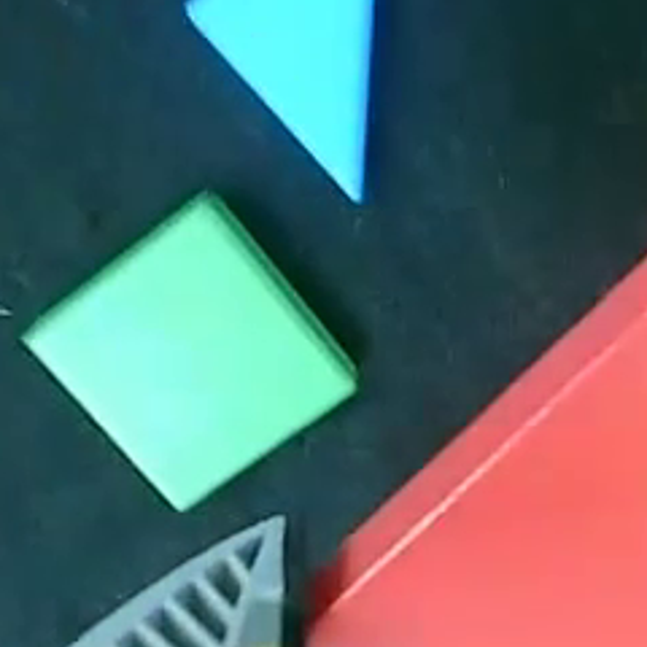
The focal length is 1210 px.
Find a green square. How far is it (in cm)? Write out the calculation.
Location: (187, 346)
Edges: (114, 260), (269, 450)
Size in the image = √((269 - 114)² + (450 - 260)²) = 245 px
Actual size ≈ 3.6 cm
Depth = focal length × actual size / size in the image = 1210 × 3.6 / 245 = 17.8 cm
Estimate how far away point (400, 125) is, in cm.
17.3
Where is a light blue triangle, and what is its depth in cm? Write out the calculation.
Location: (311, 6)
Edges: (187, 2), (372, 13)
Size in the image = √((372 - 187)² + (13 - 2)²) = 185 px
Actual size ≈ 2.4 cm
Depth = focal length × actual size / size in the image = 1210 × 2.4 / 185 = 15.7 cm
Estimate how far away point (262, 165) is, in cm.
17.6
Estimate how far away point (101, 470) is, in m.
0.196
